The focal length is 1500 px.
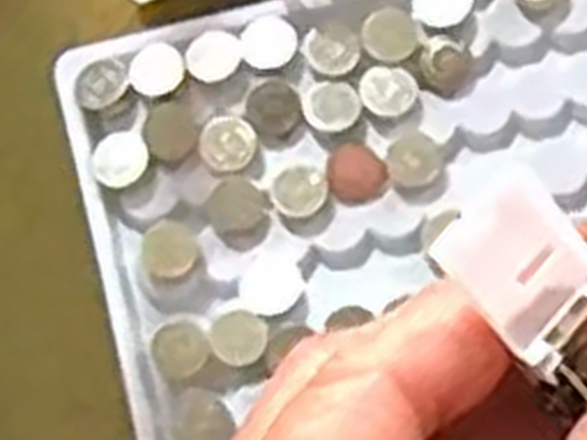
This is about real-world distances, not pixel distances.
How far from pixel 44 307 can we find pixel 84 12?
62 millimetres

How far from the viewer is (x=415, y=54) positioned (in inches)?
11.86

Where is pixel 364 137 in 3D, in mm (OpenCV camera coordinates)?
(14, -17, 299)

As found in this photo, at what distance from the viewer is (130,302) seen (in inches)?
11.66

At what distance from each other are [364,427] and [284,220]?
3.45 inches

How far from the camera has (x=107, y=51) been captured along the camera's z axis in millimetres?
303

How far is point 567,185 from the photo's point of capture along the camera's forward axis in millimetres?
300

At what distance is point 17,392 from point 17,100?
6.0cm

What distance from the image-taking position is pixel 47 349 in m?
0.302

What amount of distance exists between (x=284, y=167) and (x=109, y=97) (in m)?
0.038

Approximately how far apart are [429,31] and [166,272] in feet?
0.236

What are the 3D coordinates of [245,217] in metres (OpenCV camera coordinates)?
(-0.010, 0.000, 0.299)

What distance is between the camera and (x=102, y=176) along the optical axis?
29.9 centimetres

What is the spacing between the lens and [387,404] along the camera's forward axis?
0.711ft

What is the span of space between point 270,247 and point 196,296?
0.059ft

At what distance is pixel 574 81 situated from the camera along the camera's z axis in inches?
11.98

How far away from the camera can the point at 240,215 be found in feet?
0.979

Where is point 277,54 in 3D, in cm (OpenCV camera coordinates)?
(-0.3, -3.3, 30.1)
